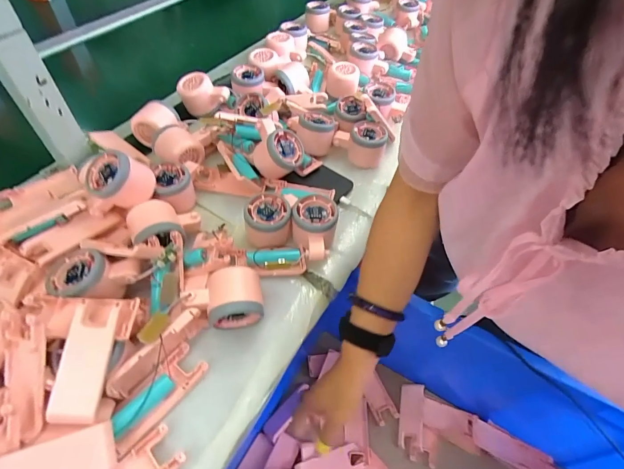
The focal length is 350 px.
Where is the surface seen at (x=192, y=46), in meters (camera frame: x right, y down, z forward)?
(-0.421, -0.660, 1.224)

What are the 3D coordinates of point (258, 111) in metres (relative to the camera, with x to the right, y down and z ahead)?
(-0.083, -0.191, 0.543)

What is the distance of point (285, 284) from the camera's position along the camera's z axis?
0.431 meters

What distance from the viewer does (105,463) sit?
11.39 inches

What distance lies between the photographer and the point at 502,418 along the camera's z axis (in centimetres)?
55.0

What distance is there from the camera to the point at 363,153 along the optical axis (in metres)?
0.571

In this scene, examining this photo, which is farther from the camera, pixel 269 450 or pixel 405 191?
pixel 269 450

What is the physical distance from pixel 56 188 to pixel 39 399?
0.931ft

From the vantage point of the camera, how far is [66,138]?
18.85 inches

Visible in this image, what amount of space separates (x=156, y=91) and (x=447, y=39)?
4.360 feet

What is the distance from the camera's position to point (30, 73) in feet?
1.345

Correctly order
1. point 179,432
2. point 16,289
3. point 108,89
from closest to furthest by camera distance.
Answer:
point 179,432 < point 16,289 < point 108,89

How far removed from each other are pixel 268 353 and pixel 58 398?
19.0 cm

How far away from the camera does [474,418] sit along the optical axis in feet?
1.863

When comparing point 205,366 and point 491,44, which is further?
point 205,366

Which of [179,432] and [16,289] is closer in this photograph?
[179,432]

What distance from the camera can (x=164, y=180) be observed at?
46.0cm

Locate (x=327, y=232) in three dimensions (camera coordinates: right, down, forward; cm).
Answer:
(1.9, -0.2, 43.0)

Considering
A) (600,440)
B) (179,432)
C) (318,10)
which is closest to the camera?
(179,432)

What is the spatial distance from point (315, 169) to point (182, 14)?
0.842 m

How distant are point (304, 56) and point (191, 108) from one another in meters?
0.263

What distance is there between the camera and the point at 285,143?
0.488 meters

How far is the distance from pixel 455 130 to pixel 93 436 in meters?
0.387
